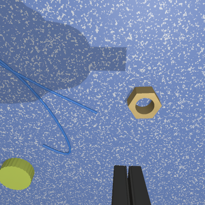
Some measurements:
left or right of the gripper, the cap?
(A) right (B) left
(B) left
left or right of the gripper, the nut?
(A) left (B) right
(B) right
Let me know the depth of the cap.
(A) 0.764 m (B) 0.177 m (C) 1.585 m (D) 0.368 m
(D) 0.368 m
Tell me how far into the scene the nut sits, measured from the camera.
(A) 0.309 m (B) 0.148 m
(A) 0.309 m
